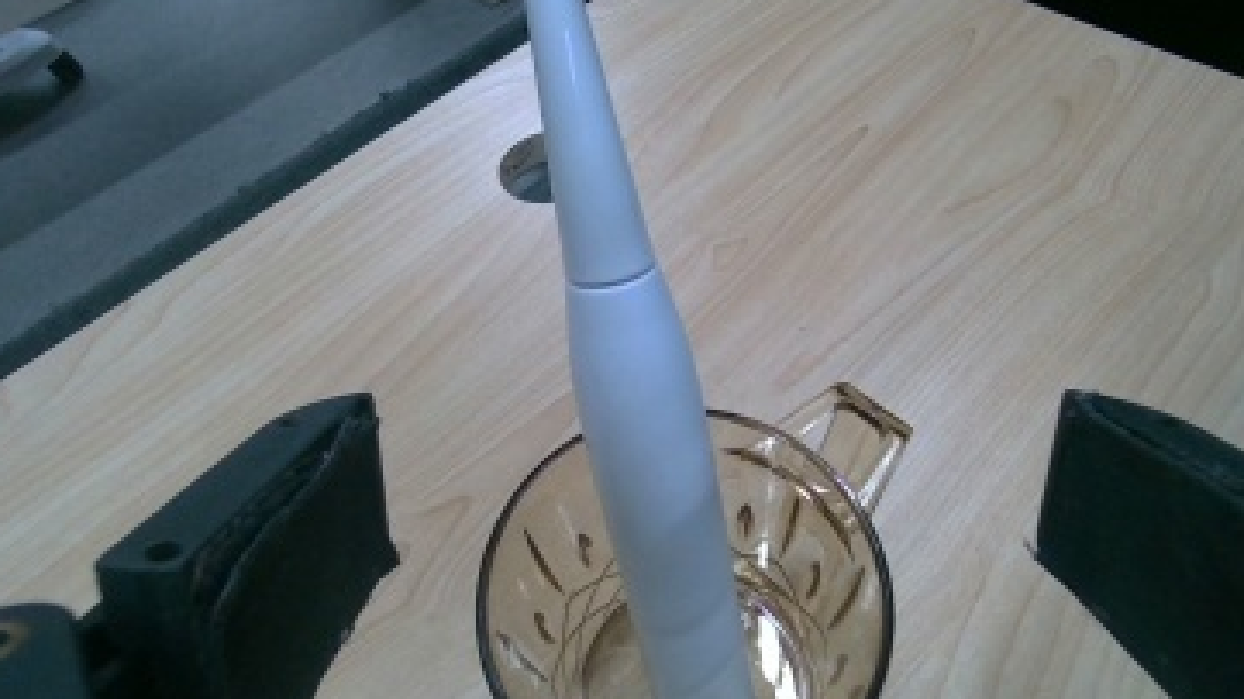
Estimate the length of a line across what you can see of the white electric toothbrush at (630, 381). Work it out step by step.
Physical size ≈ 2.1 cm
Edge pixels: (575, 393), (693, 369)
Size in pixels = √((693 − 575)² + (393 − 369)²) = 120 px
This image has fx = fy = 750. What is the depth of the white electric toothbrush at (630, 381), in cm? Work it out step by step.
Depth = focal length × physical size / size in pixels = 750 × 2.1 / 120 = 13.1 cm
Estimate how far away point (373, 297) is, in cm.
31.6
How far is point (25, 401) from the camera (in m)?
0.301
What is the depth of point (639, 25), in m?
0.406
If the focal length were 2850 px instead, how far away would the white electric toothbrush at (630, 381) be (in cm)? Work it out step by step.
Depth = focal length × physical size / size in pixels = 2850 × 2.1 / 120 = 49.9 cm
